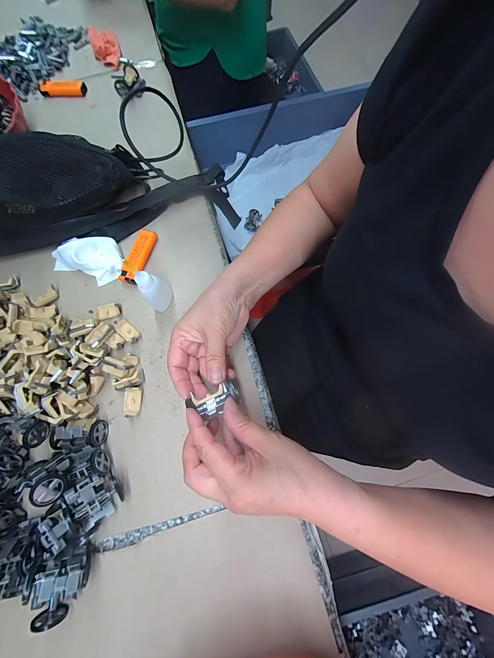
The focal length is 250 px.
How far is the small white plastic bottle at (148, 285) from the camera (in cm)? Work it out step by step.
Edge pixels: (124, 259), (166, 309)
Actual size ≈ 7.8 cm
Size in pixels = √((166 - 124)² + (309 - 259)²) = 65 px
Depth = focal length · actual size / size in pixels = 250 · 7.8 / 65 = 30.0 cm
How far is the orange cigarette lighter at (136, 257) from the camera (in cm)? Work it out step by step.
Edge pixels: (149, 230), (125, 282)
Actual size ≈ 8.0 cm
Size in pixels = √((149 - 125)² + (282 - 230)²) = 57 px
Depth = focal length · actual size / size in pixels = 250 · 8.0 / 57 = 35.1 cm
